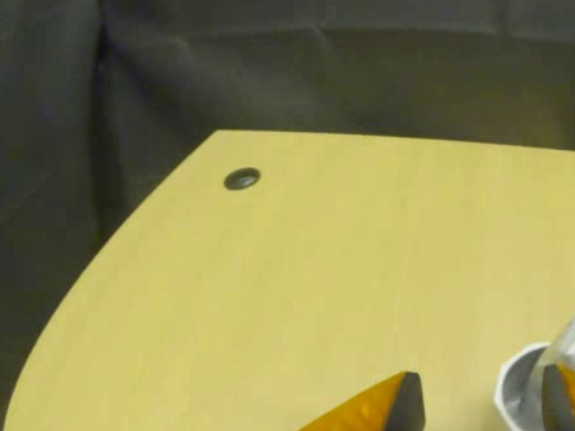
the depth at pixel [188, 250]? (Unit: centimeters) 52.1 cm or so.
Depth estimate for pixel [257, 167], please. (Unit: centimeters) 64.4 cm from the camera.
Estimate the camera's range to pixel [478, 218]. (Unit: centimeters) Approximately 45.9 cm.
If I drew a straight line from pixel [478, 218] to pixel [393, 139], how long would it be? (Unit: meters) Just about 0.245 m.
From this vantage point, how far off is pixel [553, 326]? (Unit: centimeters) It's 31.9 cm away.
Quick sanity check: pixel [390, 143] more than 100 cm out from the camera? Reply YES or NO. NO
